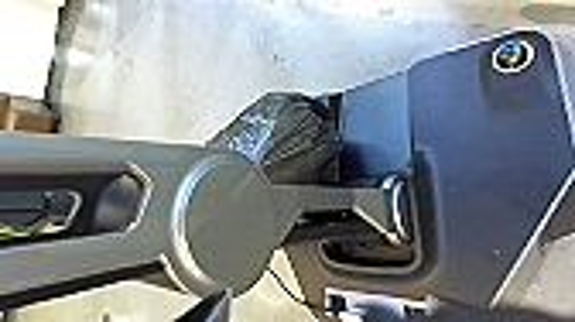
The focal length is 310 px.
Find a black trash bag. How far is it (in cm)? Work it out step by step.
Location: (282, 135)
Endpoints: (243, 111), (329, 161)
Apparent size = √((329 - 243)² + (161 - 111)²) = 99 px
Actual size ≈ 19.4 cm
Distance = focal length × actual size / apparent size = 310 × 19.4 / 99 = 60.7 cm
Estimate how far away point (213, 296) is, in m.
0.113
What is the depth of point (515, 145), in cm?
50.0
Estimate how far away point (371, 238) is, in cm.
57.6
